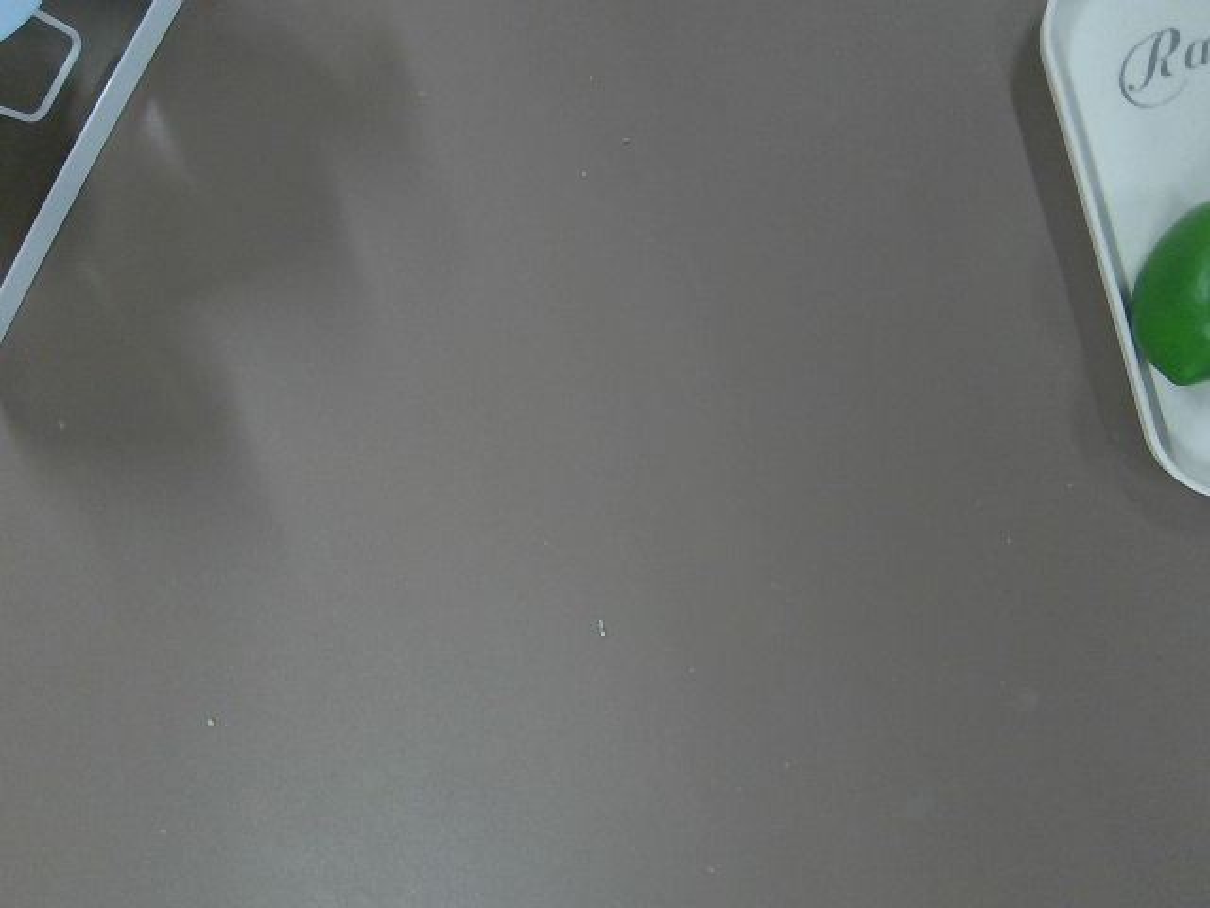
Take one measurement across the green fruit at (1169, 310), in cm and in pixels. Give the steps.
Actual size ≈ 5.6 cm
Opposite edges: (1169, 229), (1169, 381)
Size in the image = 381 − 229 = 152 px
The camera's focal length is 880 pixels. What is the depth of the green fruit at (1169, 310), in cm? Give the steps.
Distance = focal length × actual size / size in the image = 880 × 5.6 / 152 = 32.4 cm
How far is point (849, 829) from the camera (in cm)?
37.4
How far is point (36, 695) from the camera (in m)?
0.412
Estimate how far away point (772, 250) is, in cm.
36.4
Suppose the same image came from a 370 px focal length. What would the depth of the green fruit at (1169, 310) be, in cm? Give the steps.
Distance = focal length × actual size / size in the image = 370 × 5.6 / 152 = 13.6 cm
